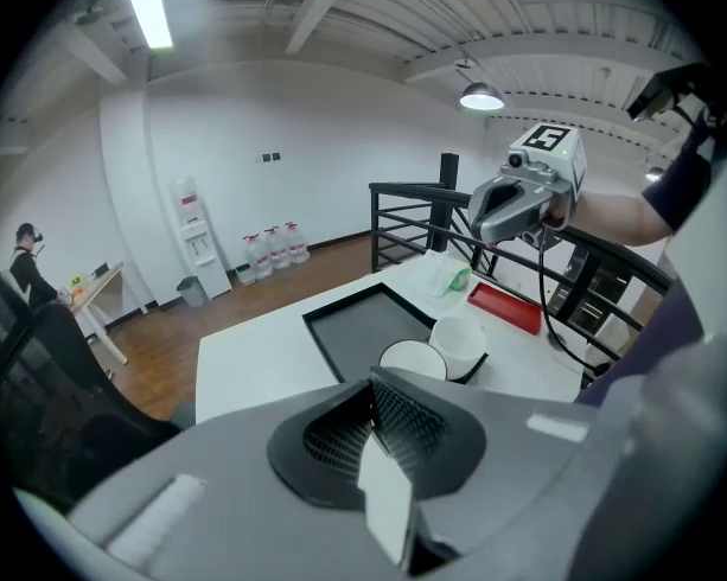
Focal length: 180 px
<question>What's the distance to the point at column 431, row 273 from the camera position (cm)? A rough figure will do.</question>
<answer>Roughly 50 centimetres.</answer>
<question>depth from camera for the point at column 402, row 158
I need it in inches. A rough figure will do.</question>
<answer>The point at column 402, row 158 sits about 99 inches away.</answer>
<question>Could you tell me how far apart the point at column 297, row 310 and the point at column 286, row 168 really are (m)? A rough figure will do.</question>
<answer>It's about 2.29 metres.</answer>
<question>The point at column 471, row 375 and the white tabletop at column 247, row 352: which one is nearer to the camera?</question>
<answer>The point at column 471, row 375, it seems.</answer>
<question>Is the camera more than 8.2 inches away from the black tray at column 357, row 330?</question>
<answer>yes</answer>
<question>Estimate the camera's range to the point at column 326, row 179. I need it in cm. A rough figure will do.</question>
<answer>220 centimetres from the camera.</answer>
